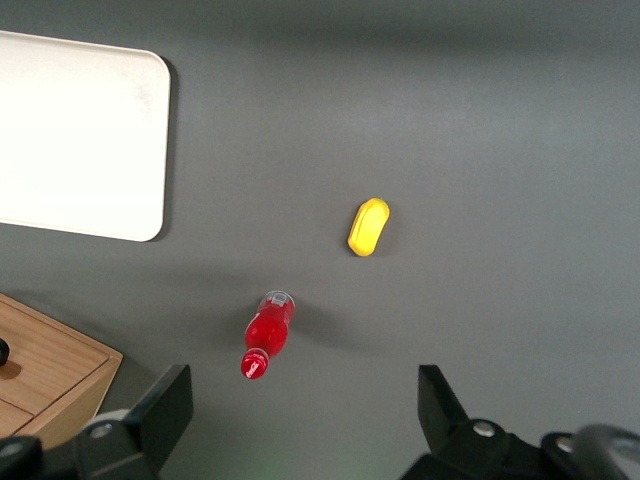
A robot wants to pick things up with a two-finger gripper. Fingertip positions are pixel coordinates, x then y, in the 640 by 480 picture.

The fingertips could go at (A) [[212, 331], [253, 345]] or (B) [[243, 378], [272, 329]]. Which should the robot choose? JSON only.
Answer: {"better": "B", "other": "finger_hits_object"}

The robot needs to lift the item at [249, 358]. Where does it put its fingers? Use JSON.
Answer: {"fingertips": [[237, 346], [278, 361]]}

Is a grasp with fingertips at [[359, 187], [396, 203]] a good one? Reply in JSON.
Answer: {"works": false, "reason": "slips"}

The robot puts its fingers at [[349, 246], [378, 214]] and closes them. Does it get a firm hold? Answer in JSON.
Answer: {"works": false, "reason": "finger_hits_object"}

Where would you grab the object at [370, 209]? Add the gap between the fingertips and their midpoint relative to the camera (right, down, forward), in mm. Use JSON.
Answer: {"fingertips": [[347, 217], [384, 233]], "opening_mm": 57, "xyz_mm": [59, -21, 550]}

